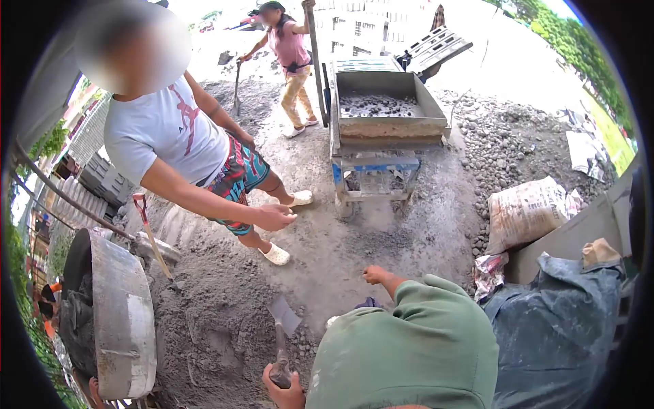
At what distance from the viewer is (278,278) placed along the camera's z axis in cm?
145.6

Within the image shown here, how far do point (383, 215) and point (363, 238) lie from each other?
241mm

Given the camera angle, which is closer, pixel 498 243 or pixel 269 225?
pixel 269 225

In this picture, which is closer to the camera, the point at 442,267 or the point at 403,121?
the point at 403,121

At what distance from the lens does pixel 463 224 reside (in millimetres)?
1416

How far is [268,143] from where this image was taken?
6.861 feet

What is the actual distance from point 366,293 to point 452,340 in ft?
4.219

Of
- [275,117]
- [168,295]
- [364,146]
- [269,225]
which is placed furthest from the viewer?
[275,117]

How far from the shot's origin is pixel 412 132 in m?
0.752

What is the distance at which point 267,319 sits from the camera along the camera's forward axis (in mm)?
1239

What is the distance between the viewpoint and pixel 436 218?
1.457m

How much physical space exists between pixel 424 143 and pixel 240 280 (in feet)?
4.711

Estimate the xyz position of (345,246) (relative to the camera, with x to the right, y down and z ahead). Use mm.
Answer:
(139, 216, 1490)

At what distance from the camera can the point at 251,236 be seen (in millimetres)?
1149

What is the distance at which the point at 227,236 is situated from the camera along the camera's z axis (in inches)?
65.83

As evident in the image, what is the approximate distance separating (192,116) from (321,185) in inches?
50.20

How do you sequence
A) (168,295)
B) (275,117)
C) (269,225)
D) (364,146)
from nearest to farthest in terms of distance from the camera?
(269,225) → (364,146) → (168,295) → (275,117)

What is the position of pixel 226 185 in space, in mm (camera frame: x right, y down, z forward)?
(-387, -121, 741)

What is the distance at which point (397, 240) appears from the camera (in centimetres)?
145.9

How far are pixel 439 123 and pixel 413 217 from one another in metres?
0.924

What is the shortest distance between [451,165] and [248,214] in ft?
5.837

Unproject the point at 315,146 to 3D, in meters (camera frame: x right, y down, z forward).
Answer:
(-0.103, -0.666, 1.929)

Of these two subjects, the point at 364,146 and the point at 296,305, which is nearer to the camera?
the point at 364,146
